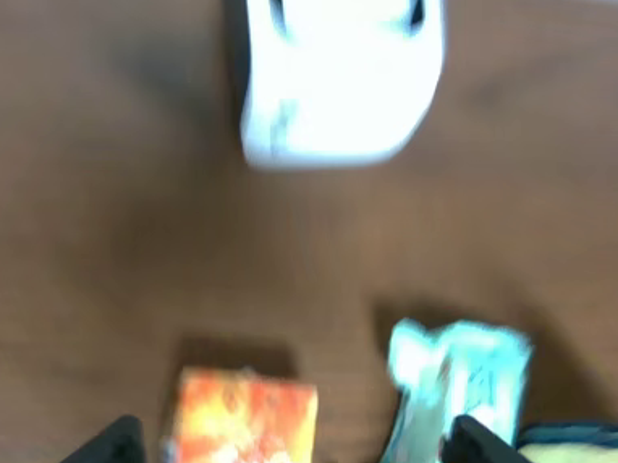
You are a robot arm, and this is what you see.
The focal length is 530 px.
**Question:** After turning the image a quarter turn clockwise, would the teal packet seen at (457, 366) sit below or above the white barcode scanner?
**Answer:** Below.

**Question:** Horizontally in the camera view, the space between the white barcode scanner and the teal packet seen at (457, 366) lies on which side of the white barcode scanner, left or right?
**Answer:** Right.

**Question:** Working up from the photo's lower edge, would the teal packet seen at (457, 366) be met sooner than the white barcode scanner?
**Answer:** Yes.

